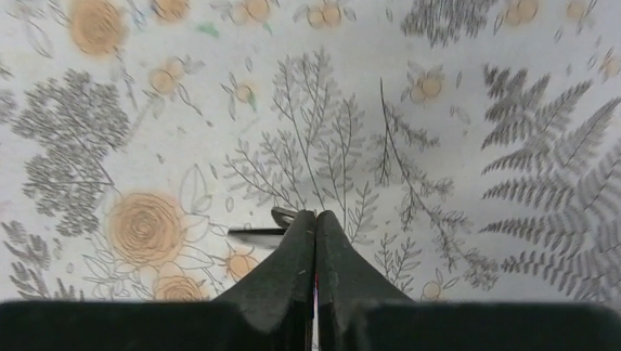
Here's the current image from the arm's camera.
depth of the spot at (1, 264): 25.3 centimetres
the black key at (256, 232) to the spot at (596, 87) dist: 18.7 centimetres
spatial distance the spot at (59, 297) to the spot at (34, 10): 15.0 centimetres
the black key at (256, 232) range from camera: 24.5 centimetres
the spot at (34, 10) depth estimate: 23.5 centimetres
